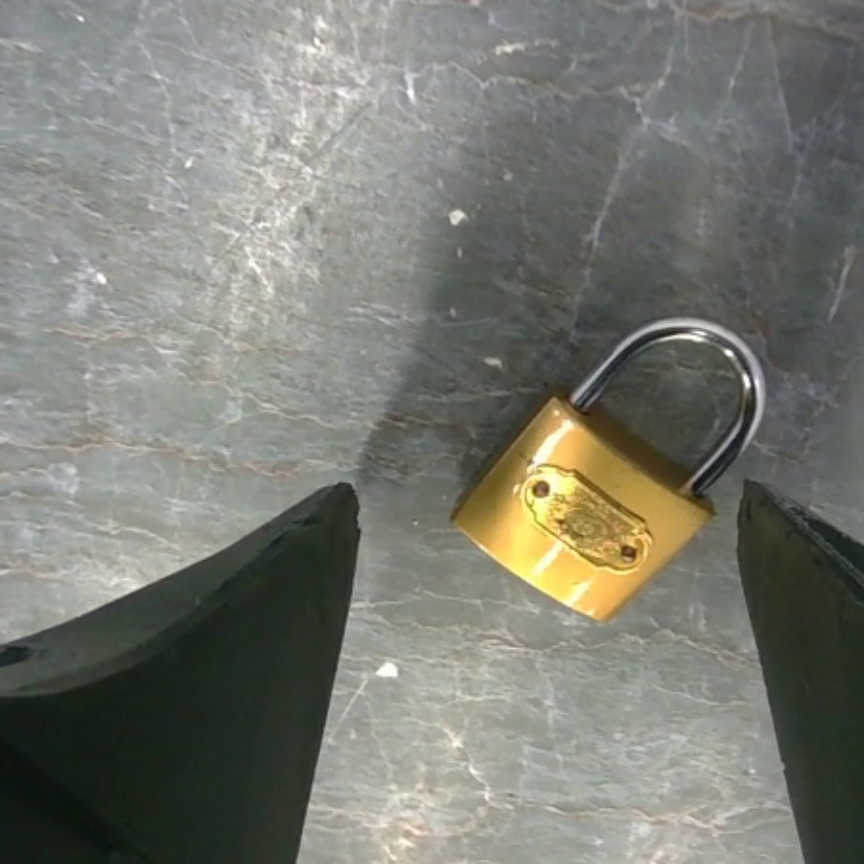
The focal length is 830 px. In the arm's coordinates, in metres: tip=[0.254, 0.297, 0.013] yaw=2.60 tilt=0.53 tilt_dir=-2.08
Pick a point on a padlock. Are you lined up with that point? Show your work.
Padlock: pixel (583, 520)
Spot straight below the gripper: (547, 502)
Offset right in the picture: about 0.007 m
Offset up in the picture: about 0.000 m
Picture right, in the arm's axes = (cos(yaw), sin(yaw)) = (cos(2.60), sin(2.60)) = (-0.857, 0.516)
Picture up, in the arm's axes = (-sin(yaw), cos(yaw)) = (-0.516, -0.857)
Move = offset right * picture right + offset up * picture up = 0.007 * (-0.857, 0.516) + 0.000 * (-0.516, -0.857) = (-0.006, 0.004) m
New position = tip + move = (0.254, 0.297) + (-0.006, 0.004) = (0.248, 0.301) m
Length of the move = sqrt((-0.006)^2 + 0.004^2) = 0.007 m
Lined up (within 0.02 m)? 0.007 < 0.02, so yes
